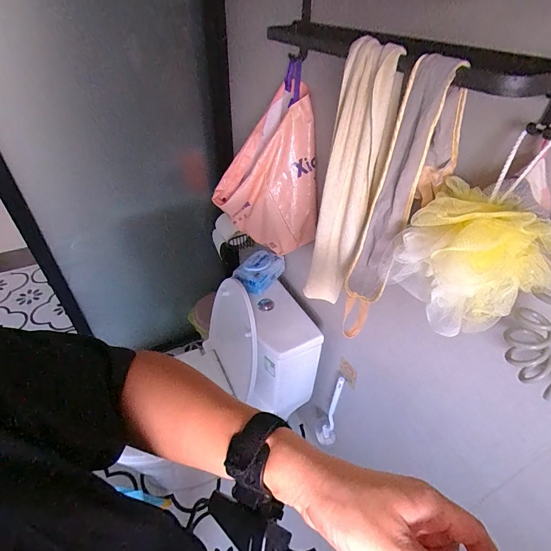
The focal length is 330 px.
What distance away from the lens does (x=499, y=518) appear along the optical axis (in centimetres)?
64.4

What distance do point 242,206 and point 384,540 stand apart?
32.88 inches

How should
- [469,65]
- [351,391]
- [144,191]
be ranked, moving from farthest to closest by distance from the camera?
[144,191] → [351,391] → [469,65]

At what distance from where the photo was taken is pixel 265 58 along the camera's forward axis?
34.87 inches

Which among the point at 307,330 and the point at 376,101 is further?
the point at 307,330

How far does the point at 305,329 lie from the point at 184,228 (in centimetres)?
70.2

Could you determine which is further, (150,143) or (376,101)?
(150,143)

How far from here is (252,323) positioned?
37.74 inches

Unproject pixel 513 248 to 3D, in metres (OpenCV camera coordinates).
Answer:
(0.272, -0.030, 0.379)

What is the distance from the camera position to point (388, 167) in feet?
1.58

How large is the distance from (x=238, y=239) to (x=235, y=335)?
40.8cm

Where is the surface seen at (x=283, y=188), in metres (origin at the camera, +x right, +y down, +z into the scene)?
(0.022, -0.229, 0.877)

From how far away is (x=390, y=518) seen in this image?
21.7 centimetres

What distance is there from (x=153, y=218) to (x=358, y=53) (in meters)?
1.04

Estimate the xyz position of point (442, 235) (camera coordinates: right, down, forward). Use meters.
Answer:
(0.216, -0.052, 0.430)

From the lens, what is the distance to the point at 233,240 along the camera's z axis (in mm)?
1411

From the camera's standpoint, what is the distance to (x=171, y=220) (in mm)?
1350

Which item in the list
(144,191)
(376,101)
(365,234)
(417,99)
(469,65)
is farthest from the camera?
(144,191)

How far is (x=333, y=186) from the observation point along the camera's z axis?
571mm

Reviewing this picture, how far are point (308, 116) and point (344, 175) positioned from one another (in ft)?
1.01

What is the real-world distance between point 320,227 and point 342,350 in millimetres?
543

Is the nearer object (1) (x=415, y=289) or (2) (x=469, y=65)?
(2) (x=469, y=65)

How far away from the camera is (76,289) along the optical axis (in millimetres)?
1569
